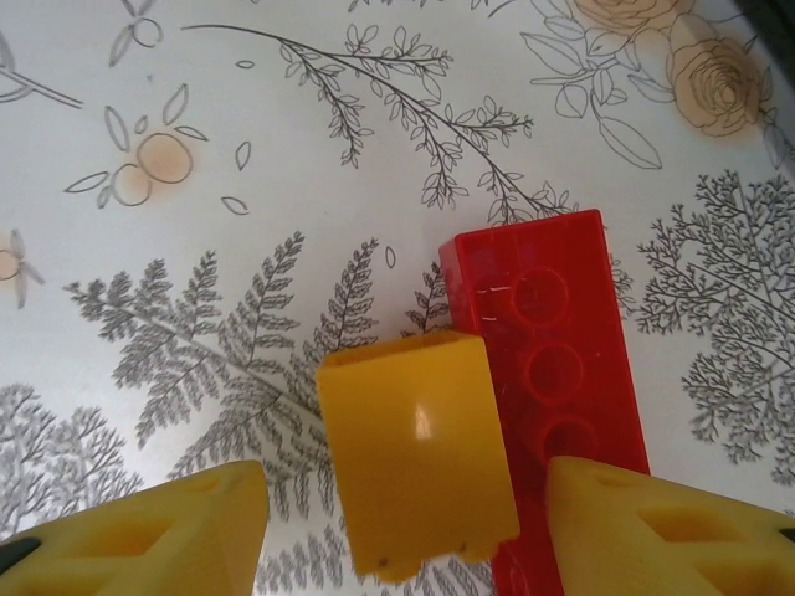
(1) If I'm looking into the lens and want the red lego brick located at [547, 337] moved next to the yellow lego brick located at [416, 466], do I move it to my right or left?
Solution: right
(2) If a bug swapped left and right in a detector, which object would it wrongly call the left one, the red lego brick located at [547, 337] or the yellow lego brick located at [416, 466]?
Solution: the red lego brick
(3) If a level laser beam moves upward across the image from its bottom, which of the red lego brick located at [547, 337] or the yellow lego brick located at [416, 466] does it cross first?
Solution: the yellow lego brick
